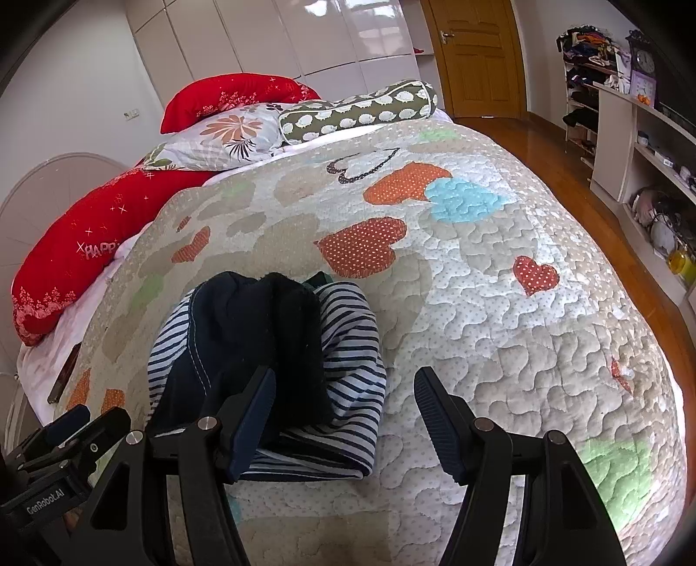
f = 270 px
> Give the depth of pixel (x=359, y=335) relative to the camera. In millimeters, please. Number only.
153
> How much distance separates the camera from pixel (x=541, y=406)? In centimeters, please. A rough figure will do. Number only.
12
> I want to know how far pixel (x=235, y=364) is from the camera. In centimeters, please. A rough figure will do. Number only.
14
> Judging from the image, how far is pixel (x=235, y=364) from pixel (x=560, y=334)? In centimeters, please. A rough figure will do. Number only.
22
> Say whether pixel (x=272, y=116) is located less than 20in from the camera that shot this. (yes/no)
No
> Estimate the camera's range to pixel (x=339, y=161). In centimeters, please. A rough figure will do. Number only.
41
